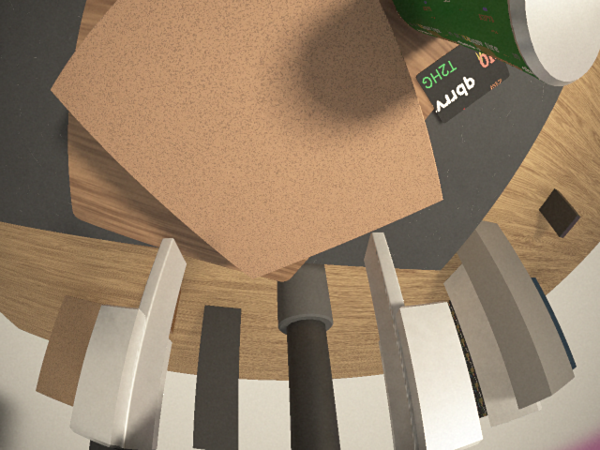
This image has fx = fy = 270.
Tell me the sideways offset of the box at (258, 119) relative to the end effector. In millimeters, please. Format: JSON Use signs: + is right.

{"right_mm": -10}

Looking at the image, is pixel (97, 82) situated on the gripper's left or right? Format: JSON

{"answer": "left"}

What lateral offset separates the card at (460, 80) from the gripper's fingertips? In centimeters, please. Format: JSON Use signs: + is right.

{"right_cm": 14.6}

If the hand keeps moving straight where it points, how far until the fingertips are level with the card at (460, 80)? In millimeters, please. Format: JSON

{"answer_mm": 140}

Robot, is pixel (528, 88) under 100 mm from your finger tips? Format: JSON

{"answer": false}

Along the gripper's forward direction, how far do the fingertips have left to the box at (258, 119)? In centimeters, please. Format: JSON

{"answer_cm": 7.9}

